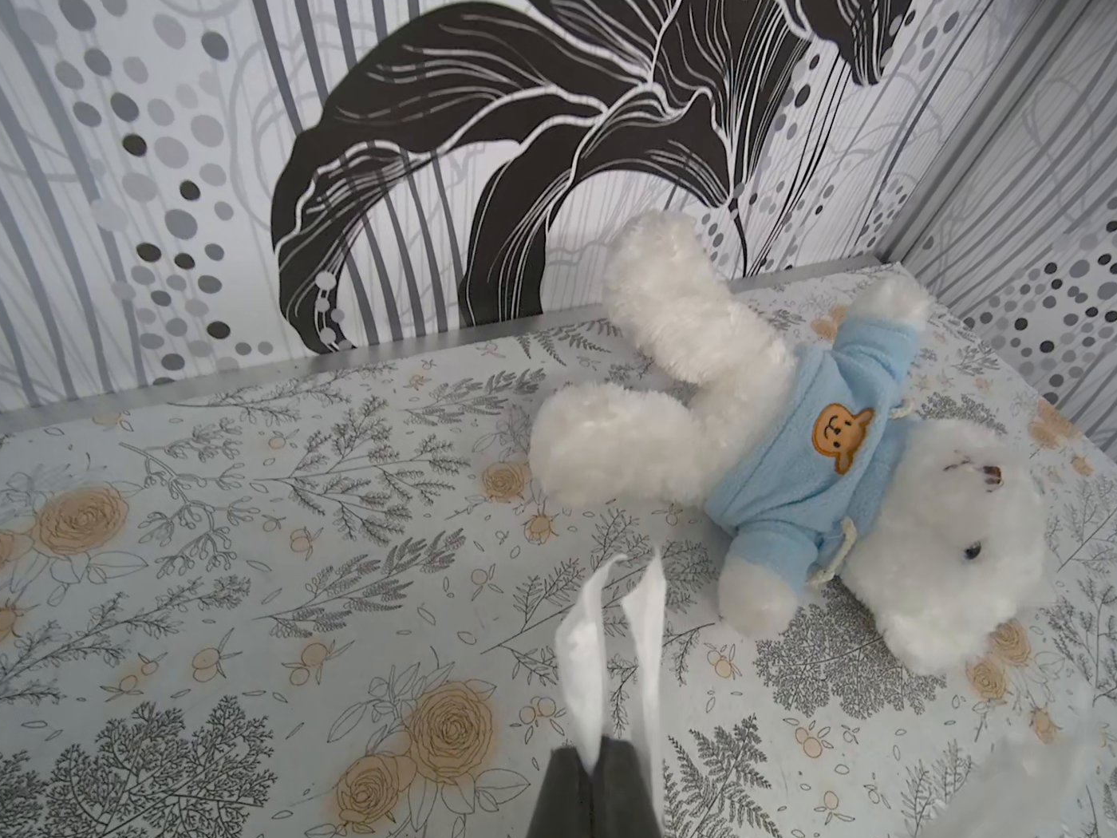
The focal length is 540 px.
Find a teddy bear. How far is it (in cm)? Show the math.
Pixel: (859, 492)
Edge pixels: (567, 386), (1043, 513)
Size in the image = √((1043 - 567)² + (513 - 386)²) = 493 px
Real size ≈ 27.6 cm
Distance from the camera = focal length · real size / size in the image = 540 · 27.6 / 493 = 30.2 cm
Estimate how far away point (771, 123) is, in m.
0.453
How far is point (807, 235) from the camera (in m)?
0.584
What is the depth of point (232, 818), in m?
0.229
